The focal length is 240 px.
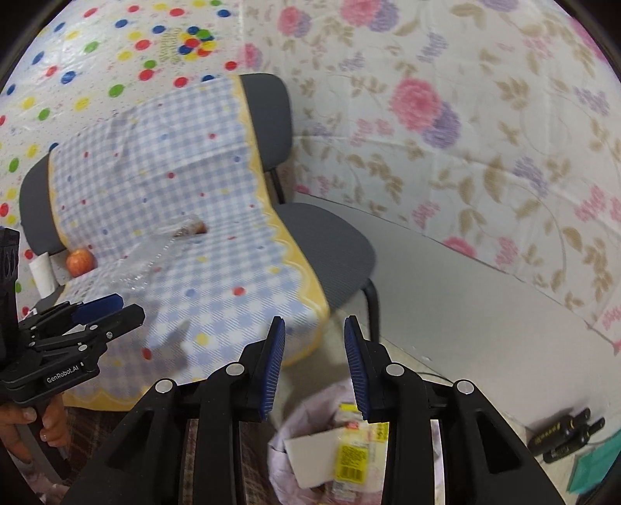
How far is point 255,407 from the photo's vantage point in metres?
0.063

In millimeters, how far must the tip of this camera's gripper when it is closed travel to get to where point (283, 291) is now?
161

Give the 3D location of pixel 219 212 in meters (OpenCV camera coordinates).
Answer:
(-0.222, -0.124, 0.529)

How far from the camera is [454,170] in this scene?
1.183 feet

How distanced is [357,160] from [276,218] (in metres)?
0.245

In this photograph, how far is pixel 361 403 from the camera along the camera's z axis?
7.4 cm

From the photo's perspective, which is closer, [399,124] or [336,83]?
[399,124]

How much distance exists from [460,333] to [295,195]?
0.652 metres

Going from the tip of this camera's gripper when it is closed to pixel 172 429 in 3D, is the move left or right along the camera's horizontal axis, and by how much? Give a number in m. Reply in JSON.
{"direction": "left", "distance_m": 0.043}

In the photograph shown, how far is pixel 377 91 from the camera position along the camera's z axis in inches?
15.39

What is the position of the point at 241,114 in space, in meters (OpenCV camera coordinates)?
(-0.165, -0.351, 0.458)

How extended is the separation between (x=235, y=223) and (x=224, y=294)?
240mm

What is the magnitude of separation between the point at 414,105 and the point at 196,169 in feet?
1.582

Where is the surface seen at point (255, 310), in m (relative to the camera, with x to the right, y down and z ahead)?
(-0.066, 0.052, 0.267)

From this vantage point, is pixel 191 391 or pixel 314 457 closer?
pixel 191 391

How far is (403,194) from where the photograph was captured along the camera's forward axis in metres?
0.478

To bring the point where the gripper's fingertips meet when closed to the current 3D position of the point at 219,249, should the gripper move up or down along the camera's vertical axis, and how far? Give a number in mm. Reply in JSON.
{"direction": "up", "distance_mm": 62}

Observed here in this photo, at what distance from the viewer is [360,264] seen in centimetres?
32.5

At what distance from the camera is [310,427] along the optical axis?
0.340m

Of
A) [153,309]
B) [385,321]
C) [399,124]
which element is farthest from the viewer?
[385,321]

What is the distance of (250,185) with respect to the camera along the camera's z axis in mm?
534

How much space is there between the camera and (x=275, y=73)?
1.838 ft

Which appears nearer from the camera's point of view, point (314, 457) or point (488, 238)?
point (314, 457)

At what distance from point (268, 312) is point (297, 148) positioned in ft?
1.872

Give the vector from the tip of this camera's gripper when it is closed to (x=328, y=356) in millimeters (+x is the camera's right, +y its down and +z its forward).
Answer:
(49, 260, 605)

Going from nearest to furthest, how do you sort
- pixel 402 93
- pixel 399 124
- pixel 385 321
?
pixel 402 93 → pixel 399 124 → pixel 385 321

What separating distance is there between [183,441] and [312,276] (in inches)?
9.99
